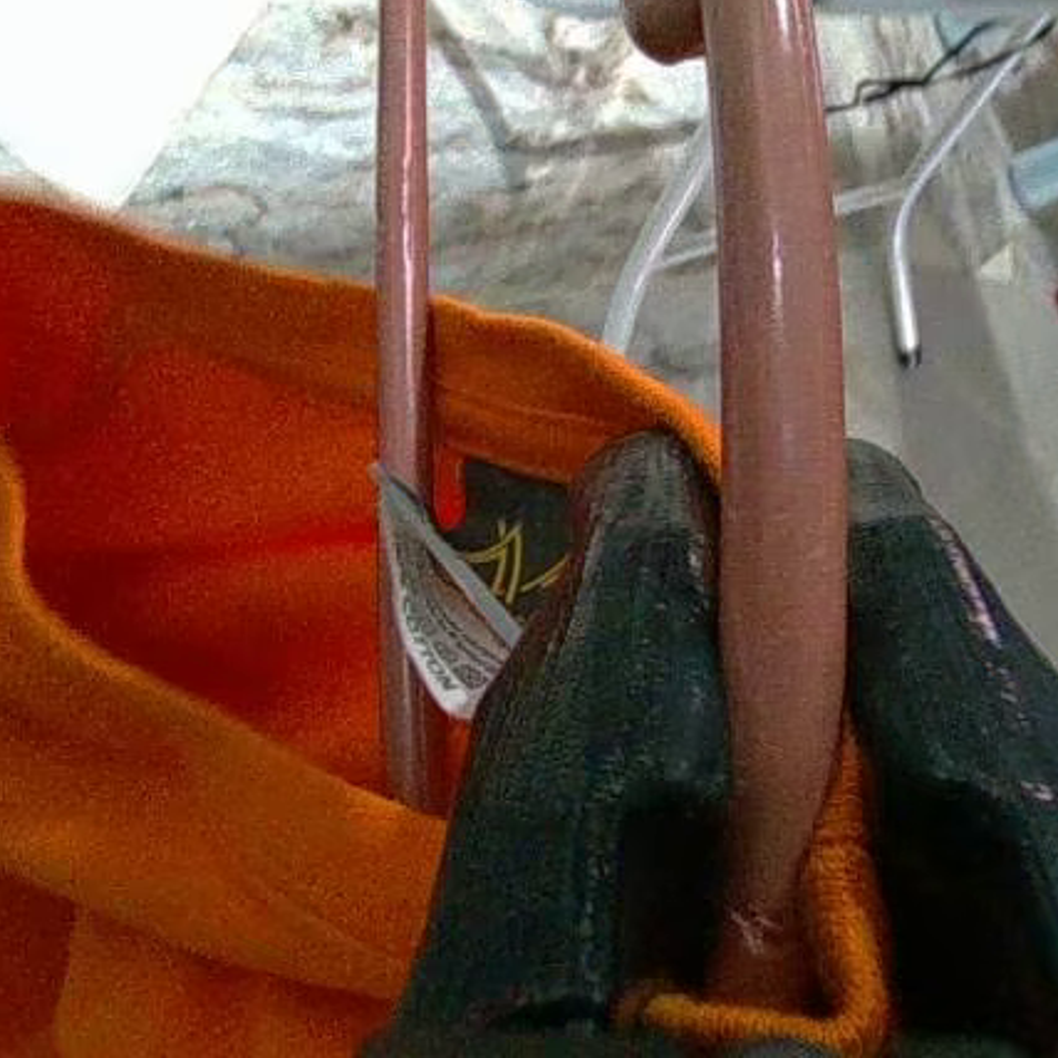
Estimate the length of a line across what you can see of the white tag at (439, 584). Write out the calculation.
True size ~ 1.0 cm
Opposite edges: (394, 621), (467, 562)
Size in the image = sqrt((467 - 394)**2 + (621 - 562)**2) = 94 px
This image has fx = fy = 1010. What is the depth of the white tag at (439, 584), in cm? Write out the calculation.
Distance = focal length * true size / size in the image = 1010 * 1.0 / 94 = 10.7 cm
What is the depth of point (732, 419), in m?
0.069
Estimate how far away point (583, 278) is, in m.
0.974
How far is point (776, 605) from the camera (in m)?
0.064
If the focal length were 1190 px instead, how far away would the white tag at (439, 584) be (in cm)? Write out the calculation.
Distance = focal length * true size / size in the image = 1190 * 1.0 / 94 = 12.7 cm
